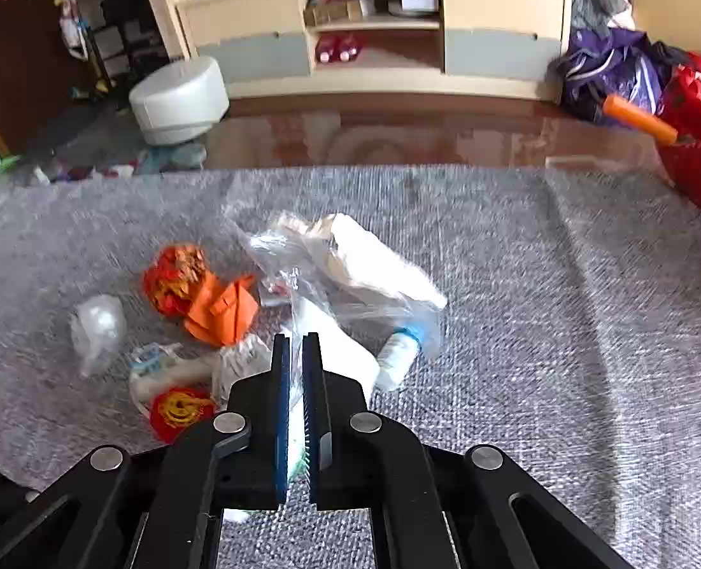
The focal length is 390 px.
Which is nearer to us in this shot, the spot at (x=563, y=461) or the spot at (x=197, y=42)?

The spot at (x=563, y=461)

Which object has the greater depth, the spot at (x=426, y=418) or the spot at (x=313, y=527)?

The spot at (x=426, y=418)

Who is nearer to the camera, the spot at (x=137, y=470) or the spot at (x=531, y=463)?

The spot at (x=137, y=470)

How much distance lies between the spot at (x=197, y=42) and the spot at (x=531, y=463), point to point? No need to be exact.

162 centimetres

how far away is the spot at (x=321, y=538) from the camera in this shot
No need to be exact.

17 centimetres

